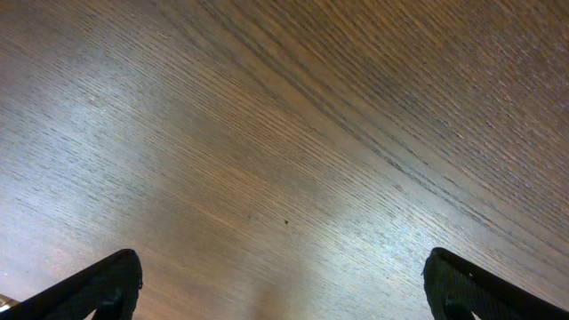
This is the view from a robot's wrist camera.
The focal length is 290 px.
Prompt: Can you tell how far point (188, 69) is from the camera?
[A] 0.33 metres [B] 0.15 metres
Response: [B]

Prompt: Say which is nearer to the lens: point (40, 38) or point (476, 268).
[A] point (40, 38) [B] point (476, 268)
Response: [B]

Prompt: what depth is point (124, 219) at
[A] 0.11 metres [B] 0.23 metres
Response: [B]

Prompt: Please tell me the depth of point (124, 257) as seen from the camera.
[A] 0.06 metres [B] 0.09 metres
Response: [B]

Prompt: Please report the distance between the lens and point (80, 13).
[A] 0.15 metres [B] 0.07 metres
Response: [A]

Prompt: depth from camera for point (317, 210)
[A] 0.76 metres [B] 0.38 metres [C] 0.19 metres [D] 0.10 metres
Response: [C]

